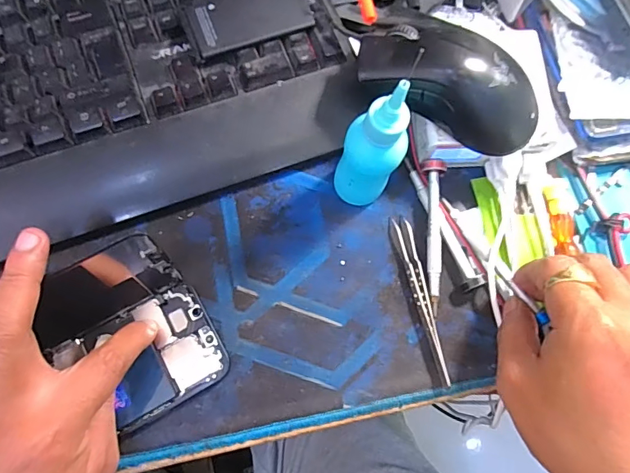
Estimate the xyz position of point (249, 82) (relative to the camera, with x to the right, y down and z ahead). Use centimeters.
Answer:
(-4.5, -10.5, 30.9)

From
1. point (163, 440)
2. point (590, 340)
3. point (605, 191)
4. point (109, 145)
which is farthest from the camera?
point (605, 191)

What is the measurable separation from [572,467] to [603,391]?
0.134 ft

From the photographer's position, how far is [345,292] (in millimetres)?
301

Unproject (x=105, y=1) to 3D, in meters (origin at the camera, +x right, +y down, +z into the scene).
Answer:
(-0.149, -0.166, 0.315)

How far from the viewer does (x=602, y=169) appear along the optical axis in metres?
0.334

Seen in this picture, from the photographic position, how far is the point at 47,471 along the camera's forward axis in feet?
0.666

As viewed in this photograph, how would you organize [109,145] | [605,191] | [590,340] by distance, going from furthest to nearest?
[605,191], [109,145], [590,340]

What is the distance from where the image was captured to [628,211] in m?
0.322

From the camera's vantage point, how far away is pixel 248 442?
277mm

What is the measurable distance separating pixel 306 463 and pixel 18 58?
47.5 centimetres

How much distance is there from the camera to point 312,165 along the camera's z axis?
324 millimetres

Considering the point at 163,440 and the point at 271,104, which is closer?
the point at 163,440

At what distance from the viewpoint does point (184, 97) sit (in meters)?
0.301

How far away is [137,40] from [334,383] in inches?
10.63

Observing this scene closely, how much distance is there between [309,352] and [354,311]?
0.133ft

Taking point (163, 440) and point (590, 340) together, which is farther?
point (163, 440)

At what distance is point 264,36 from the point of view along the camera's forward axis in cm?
31.3

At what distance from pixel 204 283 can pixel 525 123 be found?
23.1 cm

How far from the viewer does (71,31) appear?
1.006 ft

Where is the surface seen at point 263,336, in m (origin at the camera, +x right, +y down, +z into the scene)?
(-0.034, 0.065, 0.290)

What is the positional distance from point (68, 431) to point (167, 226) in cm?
14.0

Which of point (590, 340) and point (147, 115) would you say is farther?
point (147, 115)
